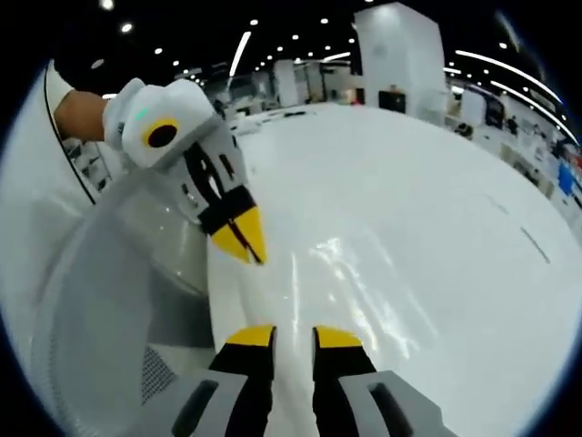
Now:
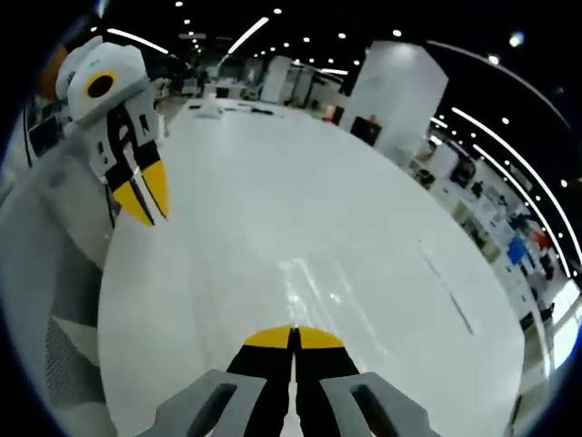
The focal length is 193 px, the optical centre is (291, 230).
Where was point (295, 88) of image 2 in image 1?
[309, 85]
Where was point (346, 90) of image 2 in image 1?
[357, 70]
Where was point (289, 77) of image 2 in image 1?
[298, 77]
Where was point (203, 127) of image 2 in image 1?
[249, 141]
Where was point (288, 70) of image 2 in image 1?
[294, 71]
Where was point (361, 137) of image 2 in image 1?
[390, 108]
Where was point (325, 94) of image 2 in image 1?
[339, 81]
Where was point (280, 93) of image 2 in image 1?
[297, 94]
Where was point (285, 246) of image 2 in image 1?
[376, 213]
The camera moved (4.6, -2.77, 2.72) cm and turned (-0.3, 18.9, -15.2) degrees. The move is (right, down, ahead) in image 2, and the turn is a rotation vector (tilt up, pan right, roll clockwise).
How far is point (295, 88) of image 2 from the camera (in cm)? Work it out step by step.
Same point in image 1: (309, 85)
Lens distortion: too large to triangulate
Depth ≈ 418.5 cm
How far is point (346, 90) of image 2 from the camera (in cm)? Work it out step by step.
Same point in image 1: (357, 70)
Lens distortion: too large to triangulate
Depth ≈ 250.4 cm
